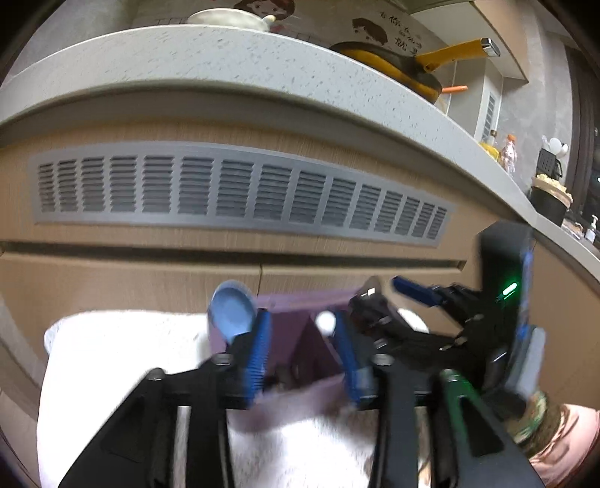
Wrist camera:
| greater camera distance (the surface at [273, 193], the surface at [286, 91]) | the surface at [273, 193] |
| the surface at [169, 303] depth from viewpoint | 24.5 cm |
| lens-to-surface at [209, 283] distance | 25.1 cm |
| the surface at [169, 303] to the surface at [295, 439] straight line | 21.1 cm |
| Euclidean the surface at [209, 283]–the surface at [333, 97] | 23.2 cm |
